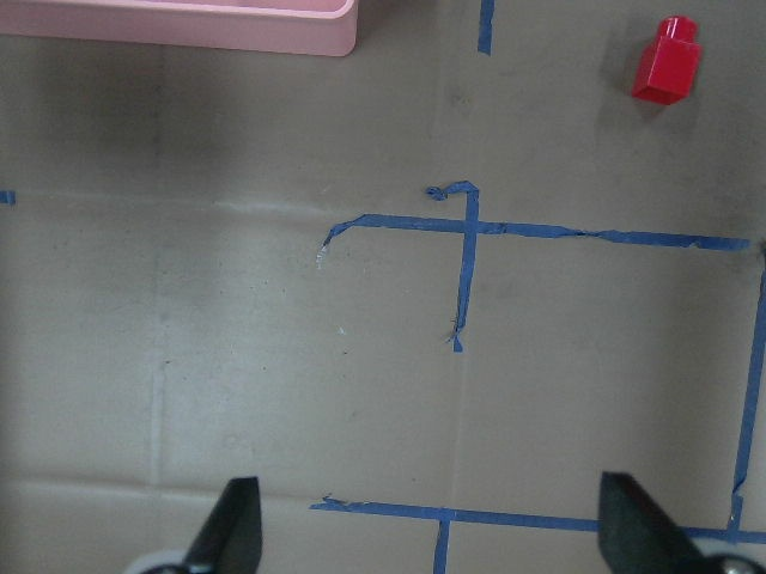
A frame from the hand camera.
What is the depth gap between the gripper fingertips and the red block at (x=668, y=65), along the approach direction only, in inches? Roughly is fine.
10 inches along the approach axis.
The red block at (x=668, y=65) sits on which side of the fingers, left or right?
From what I can see, right.
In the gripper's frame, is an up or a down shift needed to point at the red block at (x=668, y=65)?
Move up.
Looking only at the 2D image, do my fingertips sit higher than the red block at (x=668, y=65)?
No.
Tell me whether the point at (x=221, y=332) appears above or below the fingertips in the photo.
In the photo, the point at (x=221, y=332) is above the fingertips.
